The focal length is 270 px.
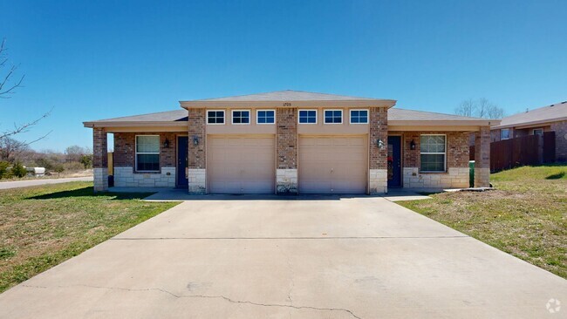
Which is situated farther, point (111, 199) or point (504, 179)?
point (504, 179)

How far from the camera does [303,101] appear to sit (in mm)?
10586

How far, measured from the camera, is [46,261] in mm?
4398

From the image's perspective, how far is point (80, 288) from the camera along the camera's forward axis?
3559 mm

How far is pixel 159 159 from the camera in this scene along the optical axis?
12938 mm

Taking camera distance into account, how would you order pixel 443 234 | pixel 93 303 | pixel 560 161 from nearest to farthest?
pixel 93 303 < pixel 443 234 < pixel 560 161

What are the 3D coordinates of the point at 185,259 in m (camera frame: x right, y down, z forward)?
(-1.62, 1.65, 4.50)

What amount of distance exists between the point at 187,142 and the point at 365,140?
8034mm

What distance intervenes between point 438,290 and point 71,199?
38.8 ft

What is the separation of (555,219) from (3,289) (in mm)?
10312

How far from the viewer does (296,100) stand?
34.9 ft

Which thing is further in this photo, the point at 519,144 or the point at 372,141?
the point at 519,144

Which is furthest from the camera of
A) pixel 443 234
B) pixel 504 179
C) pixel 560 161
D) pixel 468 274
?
pixel 560 161

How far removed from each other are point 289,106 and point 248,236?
6.30 meters

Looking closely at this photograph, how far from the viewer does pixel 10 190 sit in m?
13.2

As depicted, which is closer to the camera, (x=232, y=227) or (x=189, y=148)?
(x=232, y=227)

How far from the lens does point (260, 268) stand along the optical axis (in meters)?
4.15

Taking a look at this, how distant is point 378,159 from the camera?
10.8 metres

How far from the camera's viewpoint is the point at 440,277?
3.84m

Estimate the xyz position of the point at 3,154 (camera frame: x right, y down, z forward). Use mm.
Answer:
(-5469, -94, 5324)

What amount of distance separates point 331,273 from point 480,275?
2091mm

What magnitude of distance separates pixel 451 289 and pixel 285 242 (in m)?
2.77

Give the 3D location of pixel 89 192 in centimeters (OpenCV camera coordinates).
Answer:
(-856, 144, 1205)
